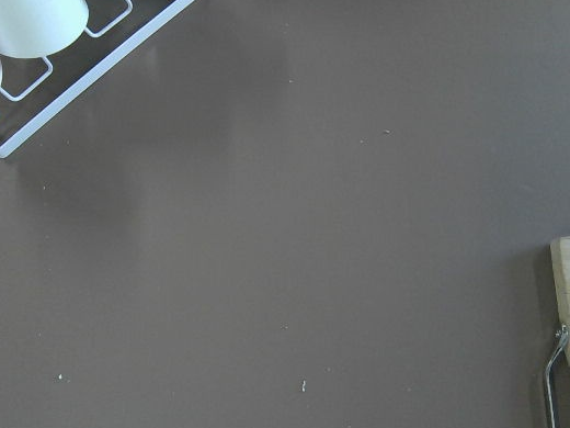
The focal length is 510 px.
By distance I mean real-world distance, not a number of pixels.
How far is point <502, 126> to point <392, 168>? No need to be exact. Tell me briefly. -> Going straight from point <502, 126> to point <392, 168> covers 92 mm.
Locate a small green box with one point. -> I don't see a small green box.
Let me check the distance from point <111, 15> to point <118, 401>. No need to be exact. Tell me briefly. -> distance from point <111, 15> to point <118, 401> is roughly 317 mm
From this vantage point, how far off is the cup rack @ <97, 74>? No need to be exact. Use a full sentence. -> Relative to the camera, the cup rack @ <97, 74> sits at a depth of 430 mm.
